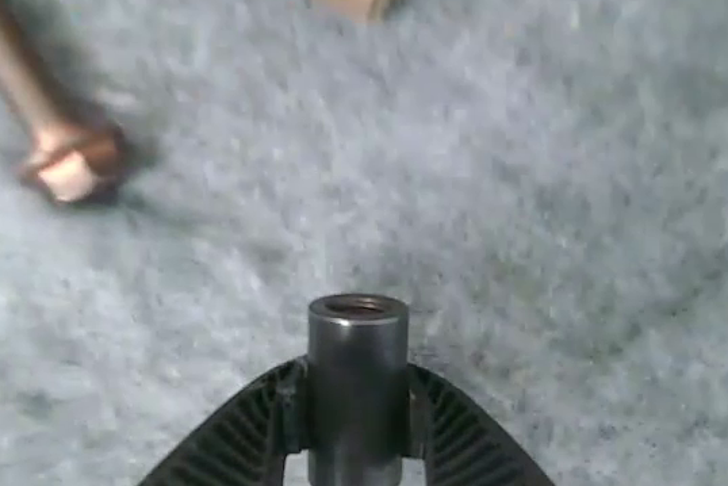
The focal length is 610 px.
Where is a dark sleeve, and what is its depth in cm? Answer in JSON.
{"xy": [355, 391], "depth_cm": 11.0}
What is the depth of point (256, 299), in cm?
13.4
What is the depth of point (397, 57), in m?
0.124
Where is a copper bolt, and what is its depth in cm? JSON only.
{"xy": [71, 164], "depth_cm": 11.3}
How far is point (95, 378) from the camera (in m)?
0.137
